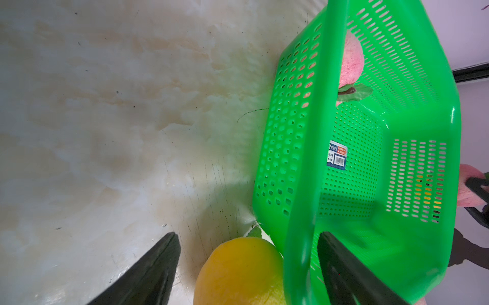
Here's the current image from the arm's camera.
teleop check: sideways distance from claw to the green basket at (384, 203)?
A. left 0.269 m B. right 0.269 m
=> B.
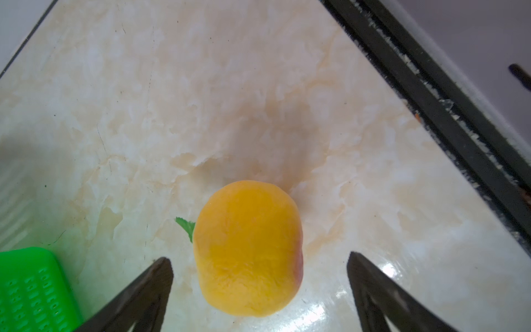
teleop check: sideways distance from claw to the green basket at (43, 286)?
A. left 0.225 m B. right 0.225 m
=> A.
